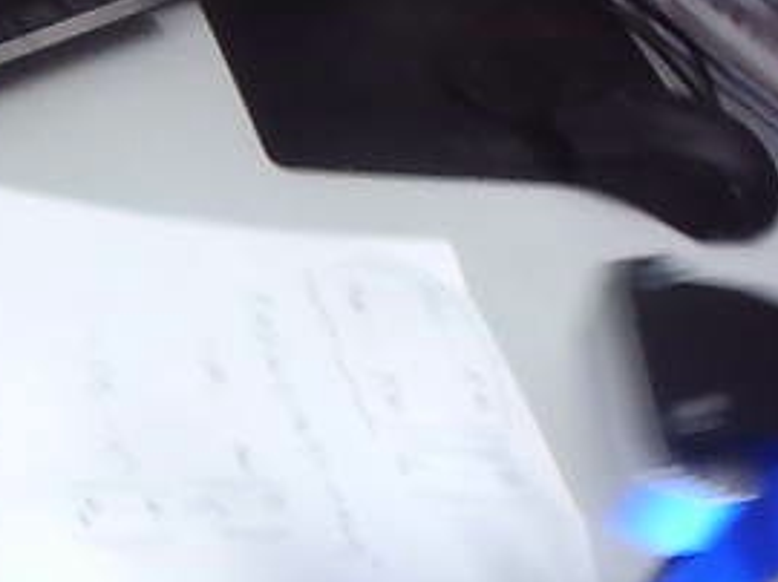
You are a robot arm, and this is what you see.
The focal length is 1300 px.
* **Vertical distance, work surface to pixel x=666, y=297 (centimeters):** 15.1
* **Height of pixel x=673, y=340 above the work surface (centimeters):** 15.0
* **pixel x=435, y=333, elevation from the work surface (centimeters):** 0.0
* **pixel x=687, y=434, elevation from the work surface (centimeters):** 13.7
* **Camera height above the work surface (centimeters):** 31.1
